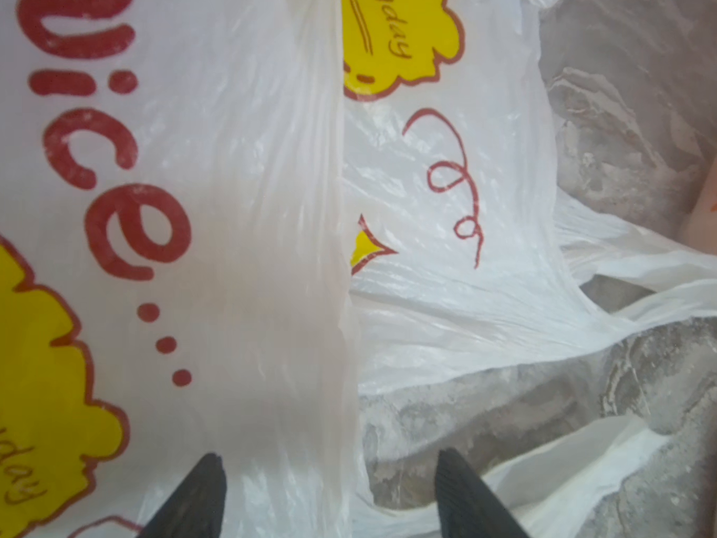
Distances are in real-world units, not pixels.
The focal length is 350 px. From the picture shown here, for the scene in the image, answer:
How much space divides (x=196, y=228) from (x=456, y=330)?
0.096 meters

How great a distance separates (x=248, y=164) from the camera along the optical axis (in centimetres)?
9.7

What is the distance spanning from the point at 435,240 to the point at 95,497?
12.7 centimetres

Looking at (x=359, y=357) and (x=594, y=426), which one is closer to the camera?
(x=359, y=357)

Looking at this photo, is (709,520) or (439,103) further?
(709,520)

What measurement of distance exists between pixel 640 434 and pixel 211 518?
18.7cm

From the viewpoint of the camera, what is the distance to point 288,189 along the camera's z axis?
102mm

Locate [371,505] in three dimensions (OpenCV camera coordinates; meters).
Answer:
(0.004, 0.080, 0.129)

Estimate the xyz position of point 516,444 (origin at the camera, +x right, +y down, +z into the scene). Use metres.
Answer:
(0.071, 0.075, 0.168)

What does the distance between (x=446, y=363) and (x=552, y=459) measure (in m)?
0.061

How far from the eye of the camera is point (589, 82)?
0.654ft

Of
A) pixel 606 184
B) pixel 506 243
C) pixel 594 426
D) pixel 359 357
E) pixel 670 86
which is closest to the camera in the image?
pixel 359 357

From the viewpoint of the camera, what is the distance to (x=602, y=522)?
0.611 ft

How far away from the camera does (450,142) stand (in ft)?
0.405

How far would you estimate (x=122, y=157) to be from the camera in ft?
0.275

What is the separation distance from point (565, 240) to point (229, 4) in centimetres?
14.8

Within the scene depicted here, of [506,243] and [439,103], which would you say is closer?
[439,103]

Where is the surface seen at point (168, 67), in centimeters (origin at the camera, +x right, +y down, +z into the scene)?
(-4.9, -4.9, 8.7)

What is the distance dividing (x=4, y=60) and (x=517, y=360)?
0.611 ft

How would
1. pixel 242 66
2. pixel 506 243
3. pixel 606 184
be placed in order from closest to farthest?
pixel 242 66 < pixel 506 243 < pixel 606 184

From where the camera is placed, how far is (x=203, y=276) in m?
0.094

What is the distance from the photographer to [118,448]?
92 millimetres

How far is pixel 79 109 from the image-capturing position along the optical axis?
80 mm
